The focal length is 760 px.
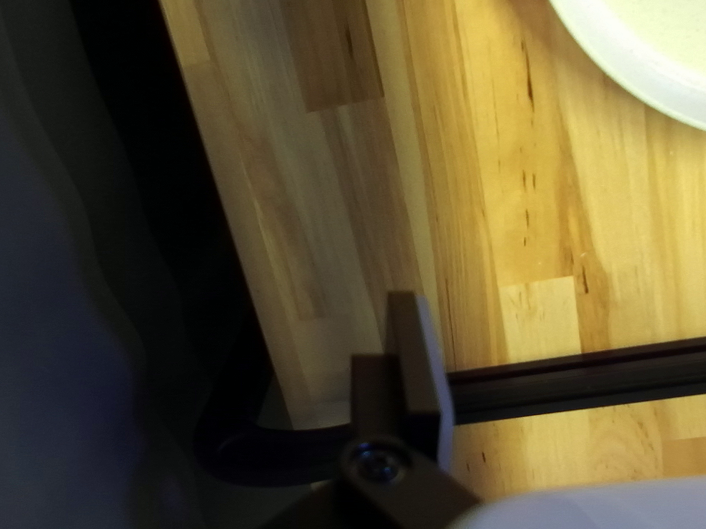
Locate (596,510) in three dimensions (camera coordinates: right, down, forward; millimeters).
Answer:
(24, 25, 75)

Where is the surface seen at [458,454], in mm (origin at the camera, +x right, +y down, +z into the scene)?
(57, 103, 406)

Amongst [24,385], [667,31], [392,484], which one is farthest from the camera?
[24,385]

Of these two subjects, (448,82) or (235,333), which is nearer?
(448,82)

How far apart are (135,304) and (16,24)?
16.6 cm

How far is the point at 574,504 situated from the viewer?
0.08m

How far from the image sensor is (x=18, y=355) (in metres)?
0.35

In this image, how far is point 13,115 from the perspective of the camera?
382 millimetres

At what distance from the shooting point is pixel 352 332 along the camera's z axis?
1.244 ft

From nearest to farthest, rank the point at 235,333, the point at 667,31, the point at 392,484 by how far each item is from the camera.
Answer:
the point at 392,484 → the point at 667,31 → the point at 235,333

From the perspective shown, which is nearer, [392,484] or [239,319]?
[392,484]

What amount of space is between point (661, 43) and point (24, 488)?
0.34 metres

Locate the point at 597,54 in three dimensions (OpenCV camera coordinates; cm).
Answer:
(9.2, -7.9, 29.9)

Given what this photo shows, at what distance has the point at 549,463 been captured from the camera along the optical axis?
404 millimetres

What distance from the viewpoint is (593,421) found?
392mm

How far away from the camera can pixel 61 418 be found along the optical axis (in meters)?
0.38

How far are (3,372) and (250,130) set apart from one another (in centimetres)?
15.9

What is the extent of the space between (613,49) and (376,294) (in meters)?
0.15

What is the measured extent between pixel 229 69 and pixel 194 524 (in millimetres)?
301

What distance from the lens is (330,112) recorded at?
337 mm

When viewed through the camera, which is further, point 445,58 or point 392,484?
point 445,58

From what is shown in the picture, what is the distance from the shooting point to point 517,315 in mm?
369

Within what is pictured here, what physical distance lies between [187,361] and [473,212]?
240mm
